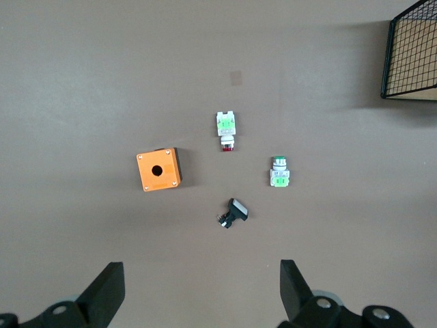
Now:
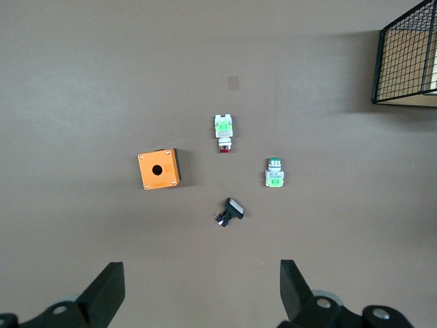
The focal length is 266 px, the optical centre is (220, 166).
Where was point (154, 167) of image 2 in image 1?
[154, 167]
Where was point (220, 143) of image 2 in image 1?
[223, 142]
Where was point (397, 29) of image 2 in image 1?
[409, 18]
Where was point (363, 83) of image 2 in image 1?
[372, 77]
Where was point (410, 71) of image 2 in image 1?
[424, 63]
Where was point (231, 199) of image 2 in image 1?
[234, 199]
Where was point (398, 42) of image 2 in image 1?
[410, 32]
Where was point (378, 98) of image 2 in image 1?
[388, 92]
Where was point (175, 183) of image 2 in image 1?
[176, 184]
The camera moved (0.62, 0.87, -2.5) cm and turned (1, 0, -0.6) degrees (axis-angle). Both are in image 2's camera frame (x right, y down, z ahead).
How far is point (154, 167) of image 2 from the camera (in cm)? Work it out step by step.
Match in image 1: (154, 167)
Lens distortion: small
With the camera's turn undone = (154, 167) rotated by (-1, 0, 0.6) degrees = (154, 171)
Disparity in y = 171 − 167 = 4 px, too small to triangulate
Depth ≈ 55.6 cm
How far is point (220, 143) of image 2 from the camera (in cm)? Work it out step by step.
Match in image 1: (223, 142)
Lens distortion: small
With the camera's turn undone = (223, 142) rotated by (-1, 0, 0.6) degrees = (223, 147)
Disparity in y = 147 − 143 = 4 px, too small to triangulate
Depth ≈ 58.3 cm
